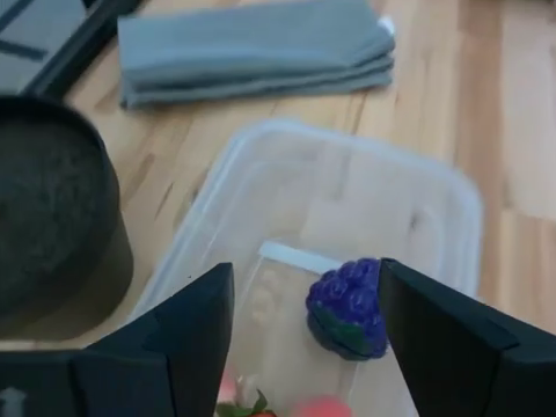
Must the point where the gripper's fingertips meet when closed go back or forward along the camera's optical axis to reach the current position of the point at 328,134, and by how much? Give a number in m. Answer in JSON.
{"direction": "forward", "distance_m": 0.081}

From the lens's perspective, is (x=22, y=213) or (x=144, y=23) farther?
(x=144, y=23)

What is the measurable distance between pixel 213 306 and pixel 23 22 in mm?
2221

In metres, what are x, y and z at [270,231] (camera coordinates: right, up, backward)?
(-0.005, -0.015, -0.257)

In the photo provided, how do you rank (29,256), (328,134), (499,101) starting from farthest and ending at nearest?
(499,101)
(328,134)
(29,256)

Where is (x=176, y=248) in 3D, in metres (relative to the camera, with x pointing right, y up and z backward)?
(-0.043, -0.017, -0.157)

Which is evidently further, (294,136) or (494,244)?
(494,244)

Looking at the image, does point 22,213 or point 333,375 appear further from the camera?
point 333,375

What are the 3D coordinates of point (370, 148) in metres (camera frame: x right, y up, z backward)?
(0.046, 0.030, -0.188)

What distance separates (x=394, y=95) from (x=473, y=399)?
29.9cm

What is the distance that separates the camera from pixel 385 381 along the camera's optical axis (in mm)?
211

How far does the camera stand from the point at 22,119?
0.191 metres

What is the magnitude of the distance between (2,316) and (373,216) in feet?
0.709

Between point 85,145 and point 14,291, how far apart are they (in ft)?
0.249

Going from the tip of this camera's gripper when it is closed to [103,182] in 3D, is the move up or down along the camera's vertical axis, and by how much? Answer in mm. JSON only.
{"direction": "up", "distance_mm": 32}

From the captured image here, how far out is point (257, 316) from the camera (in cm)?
22.7

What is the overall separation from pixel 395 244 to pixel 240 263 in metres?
0.105

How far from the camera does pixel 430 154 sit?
0.293 metres

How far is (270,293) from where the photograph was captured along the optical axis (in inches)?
9.24

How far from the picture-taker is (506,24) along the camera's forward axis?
37.6 centimetres

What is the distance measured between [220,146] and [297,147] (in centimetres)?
10.8

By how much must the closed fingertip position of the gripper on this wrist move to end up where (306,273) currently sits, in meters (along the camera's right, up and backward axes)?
(0.011, -0.022, -0.132)

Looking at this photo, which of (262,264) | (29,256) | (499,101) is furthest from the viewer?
(499,101)

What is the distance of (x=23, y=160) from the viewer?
0.181m

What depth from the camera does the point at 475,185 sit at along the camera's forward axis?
27.9 centimetres

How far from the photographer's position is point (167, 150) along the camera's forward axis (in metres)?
0.291

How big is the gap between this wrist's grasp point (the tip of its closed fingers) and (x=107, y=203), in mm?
102
